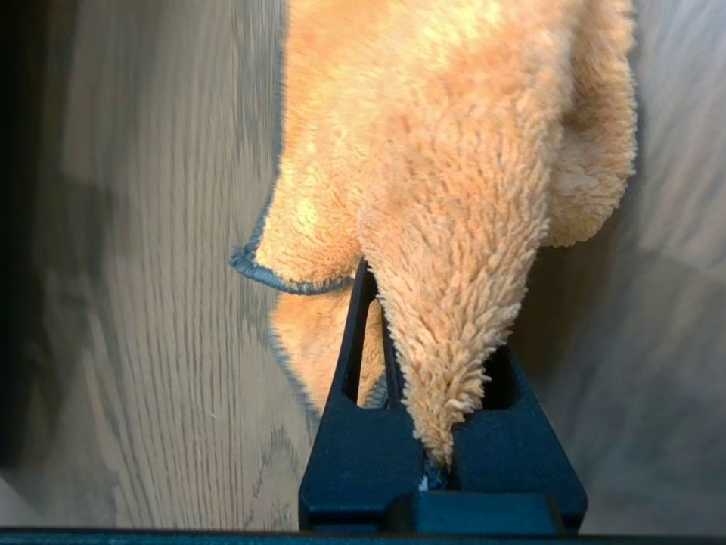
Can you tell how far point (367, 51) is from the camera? Point (367, 51) sits about 10.9 centimeters away.
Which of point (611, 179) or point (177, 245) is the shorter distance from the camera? Point (611, 179) is the nearer one.
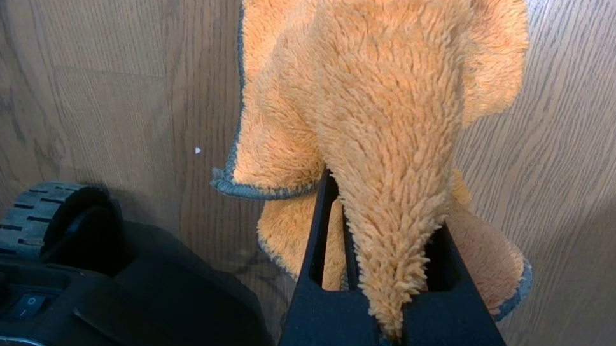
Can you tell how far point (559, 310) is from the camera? Point (559, 310) sits about 45.5 centimeters away.
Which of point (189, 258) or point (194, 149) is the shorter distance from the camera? Point (194, 149) is the nearer one.
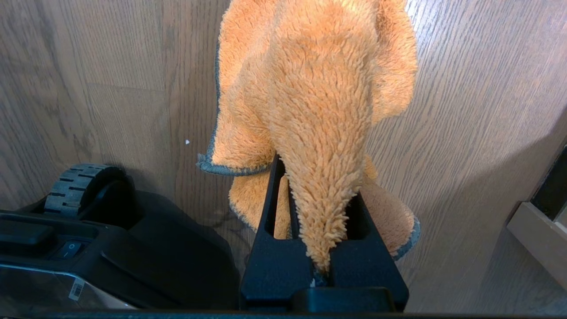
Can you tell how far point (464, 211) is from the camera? Point (464, 211) sits about 43.8 centimeters away.
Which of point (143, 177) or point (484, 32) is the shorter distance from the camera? Point (484, 32) is the nearer one.
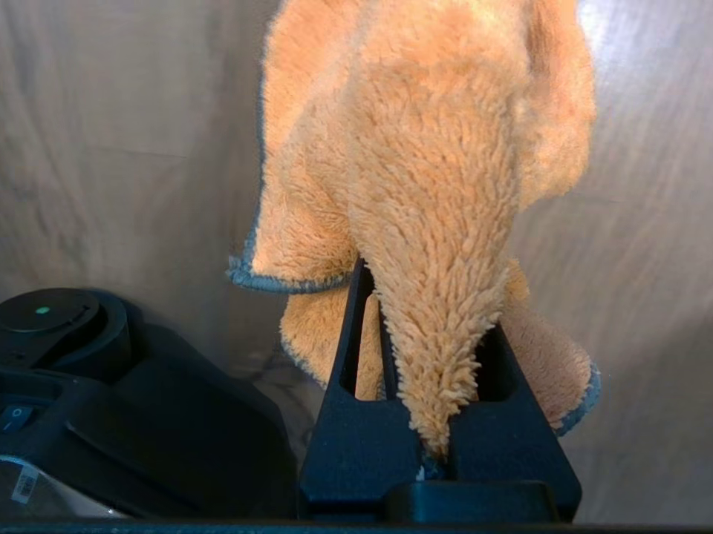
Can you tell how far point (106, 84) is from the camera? Point (106, 84) sits about 40.5 centimeters away.
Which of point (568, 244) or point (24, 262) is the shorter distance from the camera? Point (568, 244) is the nearer one.
